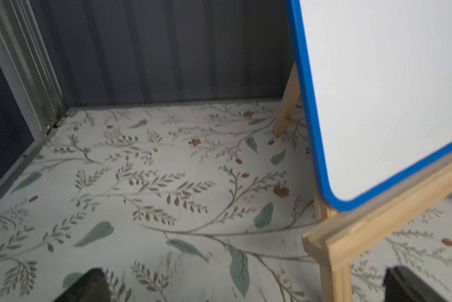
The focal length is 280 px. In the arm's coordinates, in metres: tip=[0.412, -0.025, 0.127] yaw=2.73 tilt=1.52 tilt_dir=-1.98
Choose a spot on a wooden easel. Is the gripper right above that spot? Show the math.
Wooden easel: at (337, 289)
Going straight down, the gripper lands: below the picture
Gap right in the picture ≈ 0.053 m
Gap up in the picture ≈ 0.044 m
Picture right, in the arm's axes = (cos(yaw), sin(yaw)) = (cos(2.73), sin(2.73)) = (-0.916, 0.400)
Picture up, in the arm's axes = (-sin(yaw), cos(yaw)) = (-0.400, -0.916)
Move = gap right × picture right + gap up × picture up = 0.053 × (-0.916, 0.400) + 0.044 × (-0.400, -0.916) = (-0.066, -0.019) m
Target = tip + move = (0.412, -0.025) + (-0.066, -0.019) = (0.346, -0.044) m
Length of the move = √((-0.066)² + (-0.019)²) = 0.069 m
Lined up (within 0.02 m)? 0.069 ≥ 0.02, so no
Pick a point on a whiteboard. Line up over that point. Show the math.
Whiteboard: at (400, 20)
Going straight down, the gripper lands: below the picture
Gap right in the picture ≈ 0.101 m
Gap up in the picture ≈ 0.126 m
Picture right, in the arm's axes = (cos(yaw), sin(yaw)) = (cos(2.73), sin(2.73)) = (-0.916, 0.400)
Picture up, in the arm's axes = (-sin(yaw), cos(yaw)) = (-0.400, -0.916)
Move = gap right × picture right + gap up × picture up = 0.101 × (-0.916, 0.400) + 0.126 × (-0.400, -0.916) = (-0.143, -0.075) m
Target = tip + move = (0.412, -0.025) + (-0.143, -0.075) = (0.269, -0.100) m
Length of the move = √((-0.143)² + (-0.075)²) = 0.161 m
Lined up before moving (within 0.02 m)? 0.161 ≥ 0.02, so no
